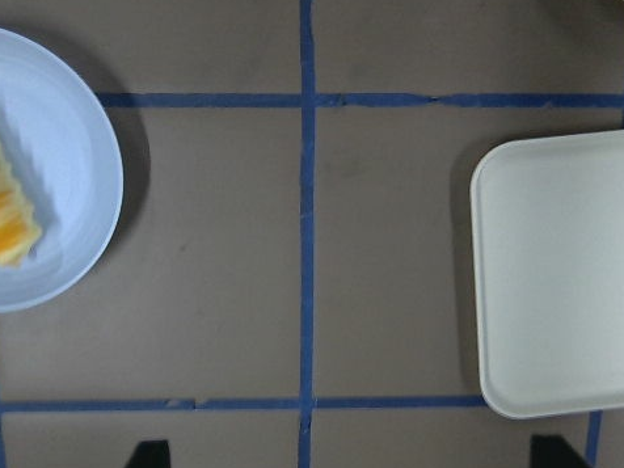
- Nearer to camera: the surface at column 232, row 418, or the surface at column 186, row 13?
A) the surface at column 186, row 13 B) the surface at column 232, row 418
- A
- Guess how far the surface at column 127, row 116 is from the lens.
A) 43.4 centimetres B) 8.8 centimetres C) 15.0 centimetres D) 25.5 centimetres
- A
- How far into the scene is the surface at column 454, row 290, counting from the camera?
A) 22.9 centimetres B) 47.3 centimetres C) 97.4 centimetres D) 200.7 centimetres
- B
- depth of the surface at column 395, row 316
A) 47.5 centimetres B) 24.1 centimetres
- A
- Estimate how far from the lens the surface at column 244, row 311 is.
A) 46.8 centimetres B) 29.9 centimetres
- A
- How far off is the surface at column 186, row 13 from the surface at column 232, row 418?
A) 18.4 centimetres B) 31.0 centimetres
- B
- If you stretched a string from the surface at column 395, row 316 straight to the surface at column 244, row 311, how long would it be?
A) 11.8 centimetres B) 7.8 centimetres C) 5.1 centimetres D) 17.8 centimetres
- A
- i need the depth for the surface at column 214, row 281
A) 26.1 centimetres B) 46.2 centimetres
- B
